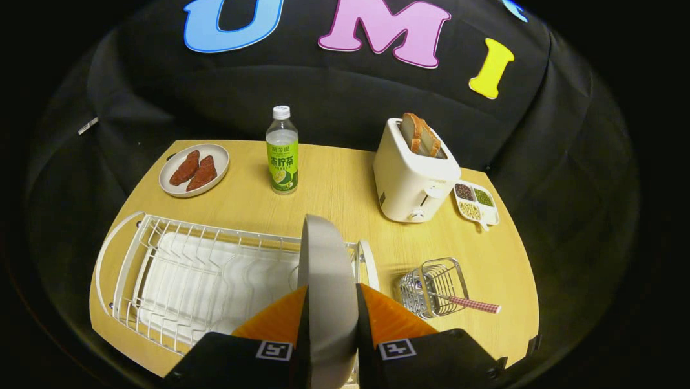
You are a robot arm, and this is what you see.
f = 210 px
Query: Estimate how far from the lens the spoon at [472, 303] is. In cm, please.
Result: 20.3 cm, roughly.
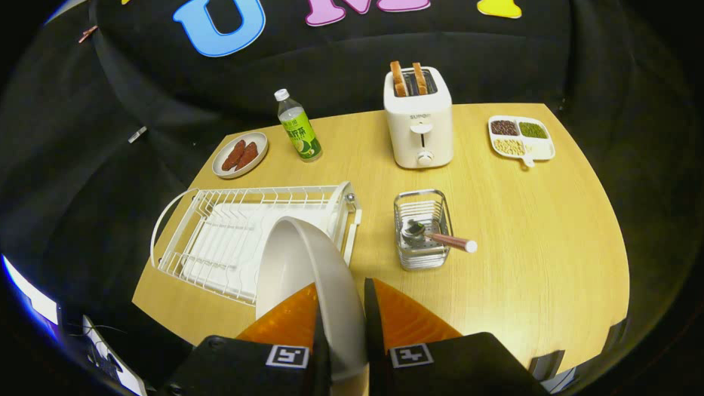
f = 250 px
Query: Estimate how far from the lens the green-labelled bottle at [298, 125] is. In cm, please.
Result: 50.1 cm, roughly.
